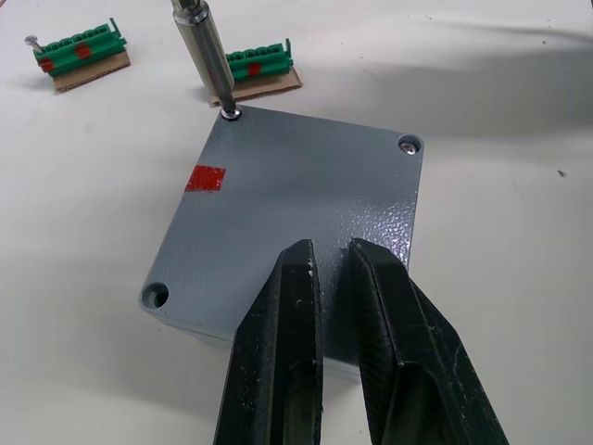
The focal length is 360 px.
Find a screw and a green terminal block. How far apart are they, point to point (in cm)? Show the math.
Screw: at (31, 39), depth ≈ 20.0 cm
Green terminal block: at (264, 60), depth ≈ 20.1 cm
Gap across the image ≈ 13.2 cm
Depth gap = 20.1 − 20.0 = 0.1 cm
Distance = √(gap across the image² + depth gap²) = √(13.2² + 0.1²) = 13.2 cm
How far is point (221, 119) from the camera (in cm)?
12.5
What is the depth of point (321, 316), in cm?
9.0
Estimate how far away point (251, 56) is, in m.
0.202
